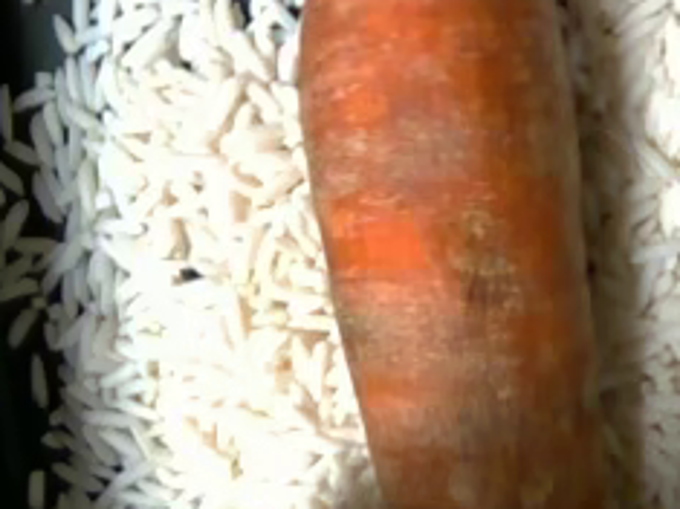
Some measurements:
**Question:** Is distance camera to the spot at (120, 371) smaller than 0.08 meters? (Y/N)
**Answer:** N

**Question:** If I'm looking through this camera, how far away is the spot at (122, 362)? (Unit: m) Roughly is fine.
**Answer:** 0.12 meters

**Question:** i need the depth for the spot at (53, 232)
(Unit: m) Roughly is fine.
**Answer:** 0.12 meters

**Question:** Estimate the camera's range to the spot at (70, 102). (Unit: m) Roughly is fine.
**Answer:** 0.12 meters

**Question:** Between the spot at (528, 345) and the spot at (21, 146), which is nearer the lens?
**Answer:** the spot at (528, 345)

